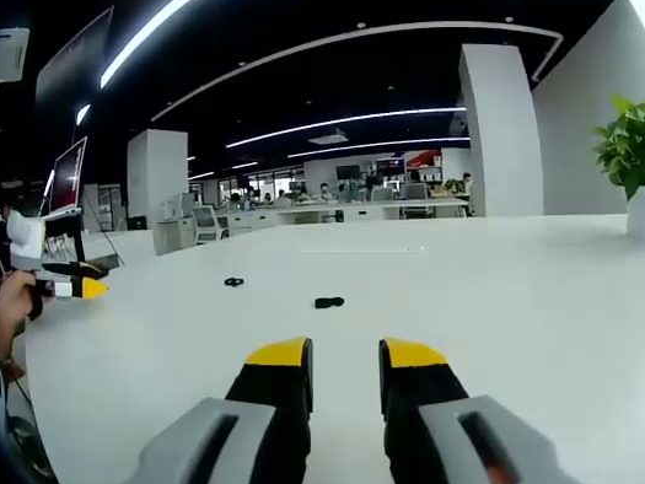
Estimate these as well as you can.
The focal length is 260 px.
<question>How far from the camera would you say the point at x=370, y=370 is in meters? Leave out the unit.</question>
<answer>0.179</answer>
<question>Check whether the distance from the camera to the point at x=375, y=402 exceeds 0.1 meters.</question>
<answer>yep</answer>
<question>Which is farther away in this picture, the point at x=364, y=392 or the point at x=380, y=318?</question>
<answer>point at x=380, y=318</answer>
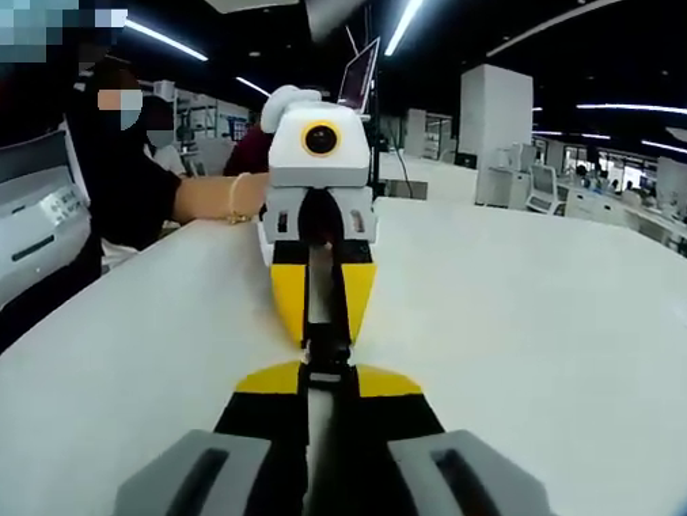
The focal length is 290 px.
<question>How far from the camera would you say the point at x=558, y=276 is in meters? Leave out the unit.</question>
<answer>0.274</answer>
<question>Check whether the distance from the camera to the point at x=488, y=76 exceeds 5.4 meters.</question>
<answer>nope</answer>
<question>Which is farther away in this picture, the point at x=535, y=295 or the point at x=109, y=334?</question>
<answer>point at x=535, y=295</answer>
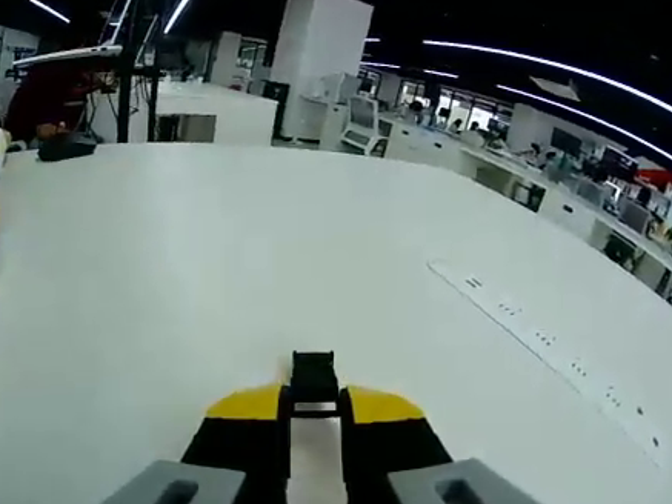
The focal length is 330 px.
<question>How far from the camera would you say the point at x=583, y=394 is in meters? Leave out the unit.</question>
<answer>0.177</answer>
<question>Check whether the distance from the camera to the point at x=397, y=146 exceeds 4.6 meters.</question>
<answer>nope</answer>
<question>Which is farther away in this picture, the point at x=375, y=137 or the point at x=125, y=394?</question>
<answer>point at x=375, y=137</answer>
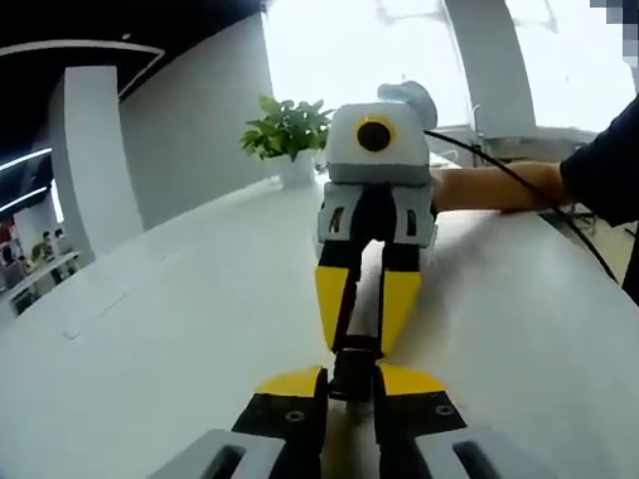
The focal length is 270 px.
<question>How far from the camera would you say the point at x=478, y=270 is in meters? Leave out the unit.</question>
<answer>0.199</answer>
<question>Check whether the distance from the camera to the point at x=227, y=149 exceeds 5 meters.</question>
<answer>nope</answer>
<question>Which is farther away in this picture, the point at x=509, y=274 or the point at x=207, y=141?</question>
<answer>point at x=207, y=141</answer>
